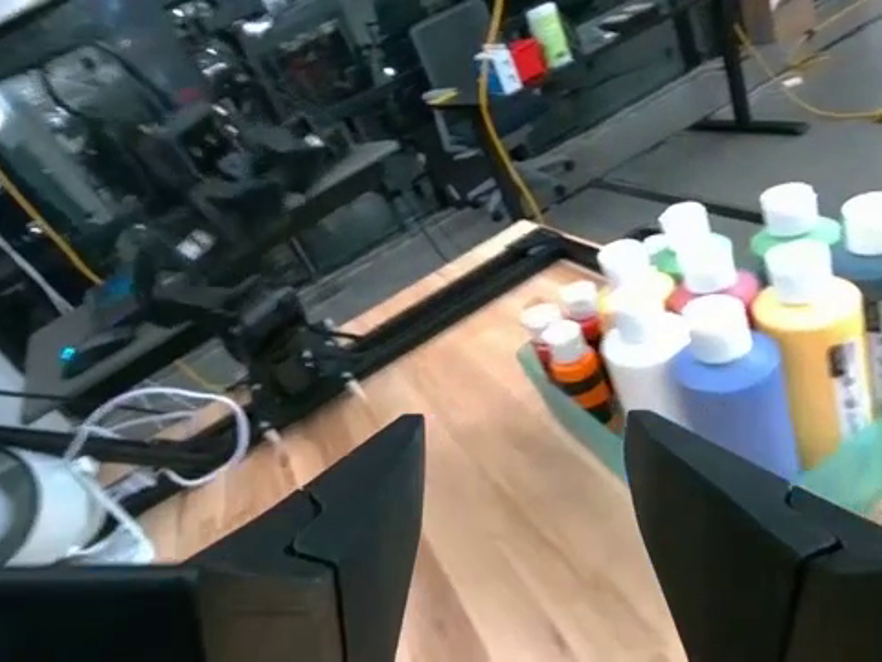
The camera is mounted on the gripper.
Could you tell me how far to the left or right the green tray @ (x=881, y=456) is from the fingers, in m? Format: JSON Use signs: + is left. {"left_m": -0.211}
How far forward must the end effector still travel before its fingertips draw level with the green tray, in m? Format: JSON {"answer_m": 0.186}
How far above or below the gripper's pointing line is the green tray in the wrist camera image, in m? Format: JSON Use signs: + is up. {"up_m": -0.125}
